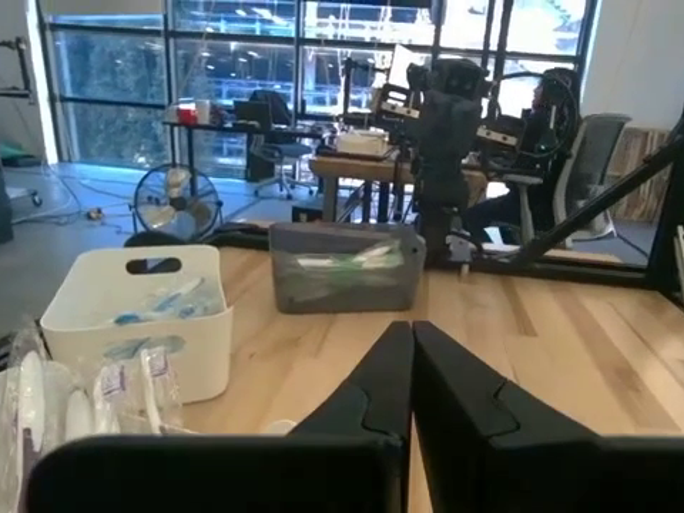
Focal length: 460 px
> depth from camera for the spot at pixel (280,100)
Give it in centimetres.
Close to 436.4 centimetres.
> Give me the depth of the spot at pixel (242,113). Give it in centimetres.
The spot at pixel (242,113) sits about 426.4 centimetres away.
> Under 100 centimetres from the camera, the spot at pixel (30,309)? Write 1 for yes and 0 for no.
0
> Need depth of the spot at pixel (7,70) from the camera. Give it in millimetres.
Its depth is about 4264 millimetres.
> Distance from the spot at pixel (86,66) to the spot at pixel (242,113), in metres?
roughly 1.733 metres
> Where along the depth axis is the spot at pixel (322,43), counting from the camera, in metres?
Around 4.160 metres.
